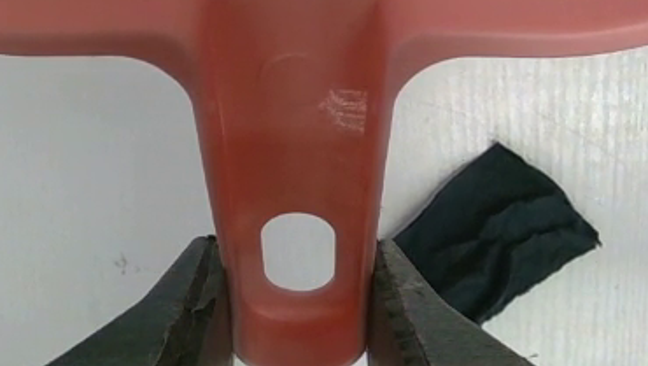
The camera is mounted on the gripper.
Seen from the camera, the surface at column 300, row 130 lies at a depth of 10.5 centimeters.
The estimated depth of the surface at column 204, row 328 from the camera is 9.9 centimeters.
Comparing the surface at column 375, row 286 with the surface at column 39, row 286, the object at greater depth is the surface at column 39, row 286.
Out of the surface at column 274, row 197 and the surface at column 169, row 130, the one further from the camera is the surface at column 169, row 130.
